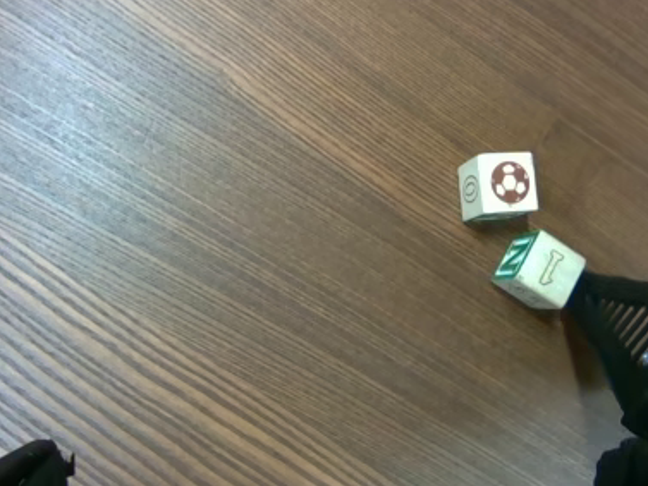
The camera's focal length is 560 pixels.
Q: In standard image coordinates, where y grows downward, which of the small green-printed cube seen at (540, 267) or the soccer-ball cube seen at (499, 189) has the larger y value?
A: the small green-printed cube
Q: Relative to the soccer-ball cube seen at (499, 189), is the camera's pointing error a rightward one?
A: no
